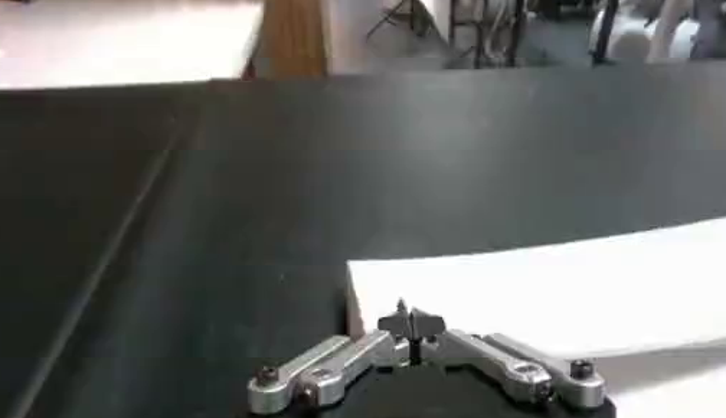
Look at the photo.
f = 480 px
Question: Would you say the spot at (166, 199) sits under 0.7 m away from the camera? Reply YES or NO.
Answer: YES

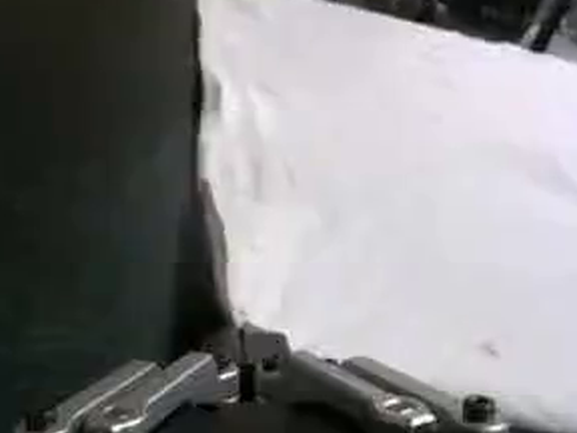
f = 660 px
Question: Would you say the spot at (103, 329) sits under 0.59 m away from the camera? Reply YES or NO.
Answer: YES

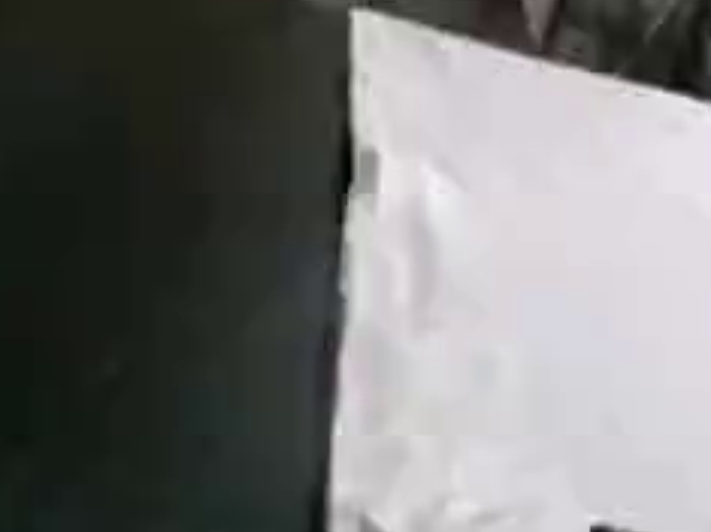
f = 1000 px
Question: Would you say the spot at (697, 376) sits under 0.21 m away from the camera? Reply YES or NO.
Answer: NO

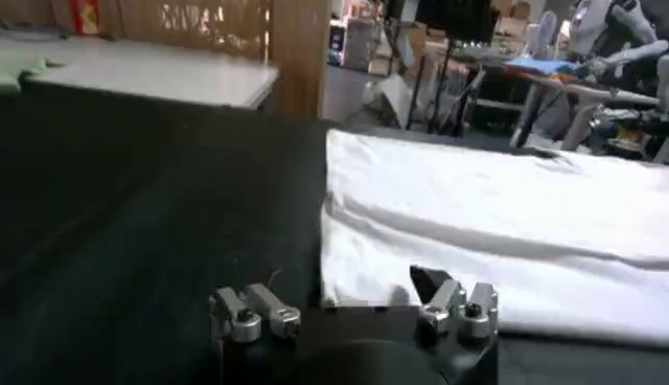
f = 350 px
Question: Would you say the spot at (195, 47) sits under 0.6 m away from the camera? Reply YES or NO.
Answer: NO

